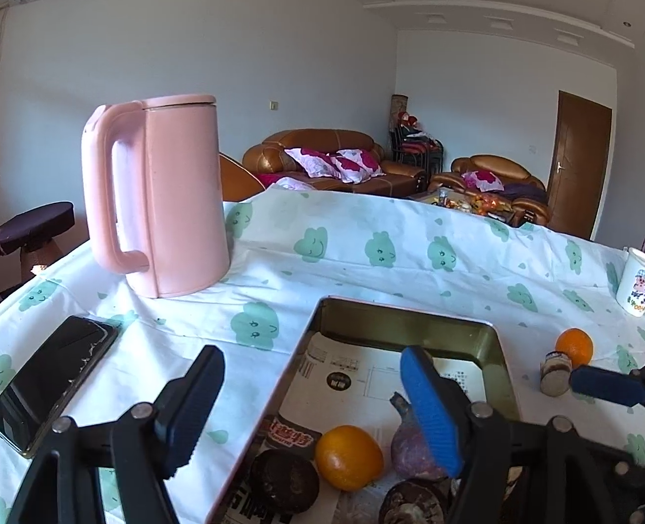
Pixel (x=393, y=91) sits 424.5 cm from the camera.
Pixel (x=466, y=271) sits 39.5 cm from the camera.
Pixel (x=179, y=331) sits 24.9 cm from the camera.
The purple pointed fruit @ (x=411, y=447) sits 13.0 cm from the camera.
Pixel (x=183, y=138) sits 25.5 cm from the camera.
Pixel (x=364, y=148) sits 344.1 cm from the camera.
